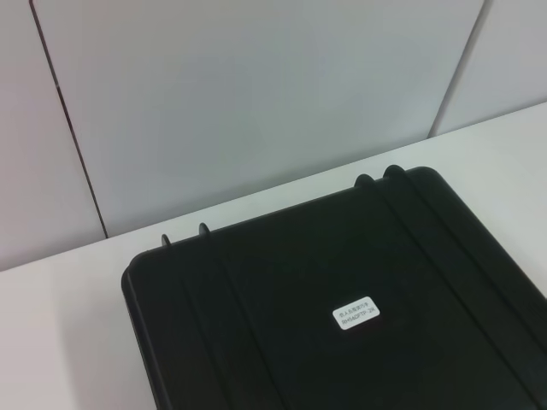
Q1. Which is nearer to us in this shot, the pale panelled wall at (257, 102) or the lid at (342, 283)?
A1. That's the lid.

Q2. So how far away from us is the surface at (423, 204) in this picture? No need to be exact.
A2. The camera is 40 cm from the surface at (423, 204).

Q3. What is the depth value of the surface at (395, 312)? No need to be exact.
A3. The camera is 35 cm from the surface at (395, 312).

Q4. From the lid at (342, 283), how far is the pale panelled wall at (257, 102)? No need to be exact.
A4. I'd say 20 cm.

Q5. What distance separates the surface at (127, 14) from the surface at (423, 204)? No need to be exact.
A5. About 26 cm.

